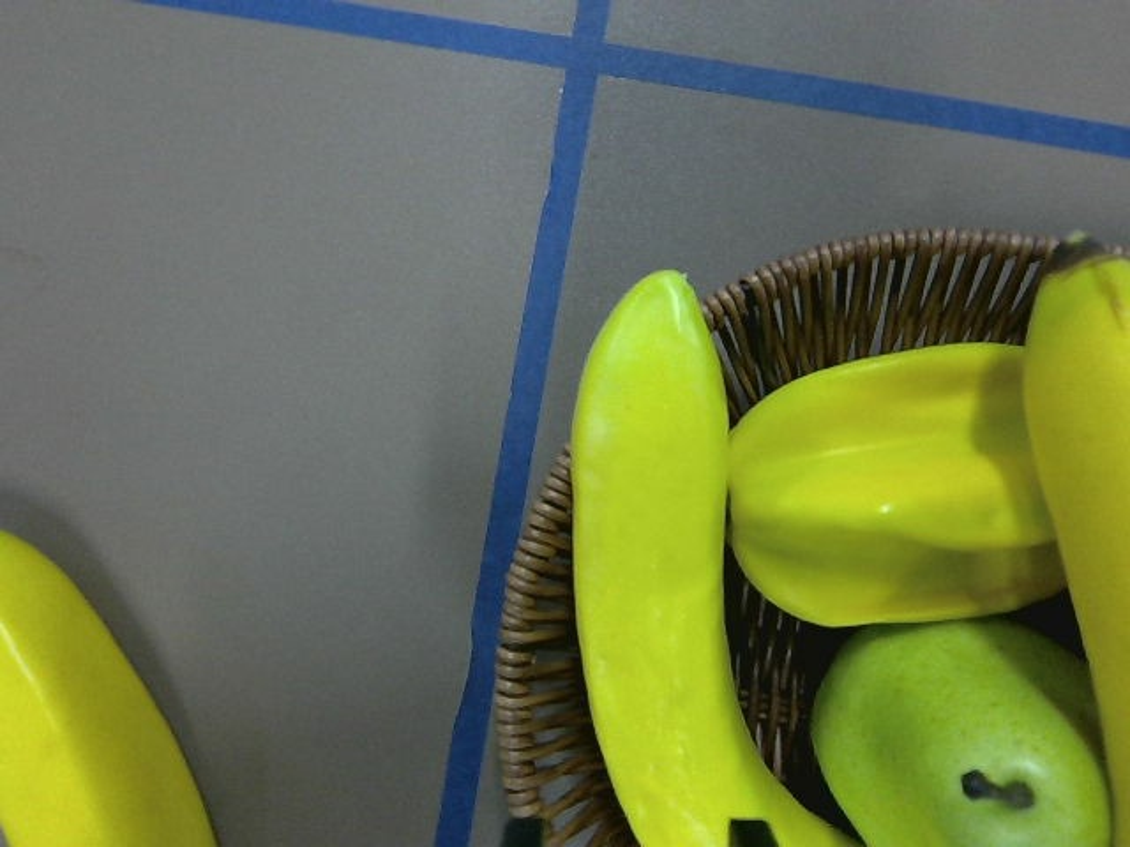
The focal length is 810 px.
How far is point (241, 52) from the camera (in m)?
0.258
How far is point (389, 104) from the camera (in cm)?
25.6
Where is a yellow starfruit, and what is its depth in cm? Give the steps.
Location: (883, 487)
Endpoints: (862, 361), (908, 621)
Apparent size = √((908 - 862)² + (621 - 361)²) = 264 px
Real size ≈ 6.0 cm
Depth = focal length × real size / apparent size = 810 × 6.0 / 264 = 18.4 cm
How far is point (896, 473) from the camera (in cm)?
17.9
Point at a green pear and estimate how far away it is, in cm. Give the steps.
Location: (963, 731)
Endpoints: (811, 734), (1100, 734)
Apparent size = 1100 - 811 = 289 px
Real size ≈ 5.9 cm
Depth = focal length × real size / apparent size = 810 × 5.9 / 289 = 16.5 cm
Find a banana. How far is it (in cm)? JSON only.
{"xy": [645, 581], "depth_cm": 18.0}
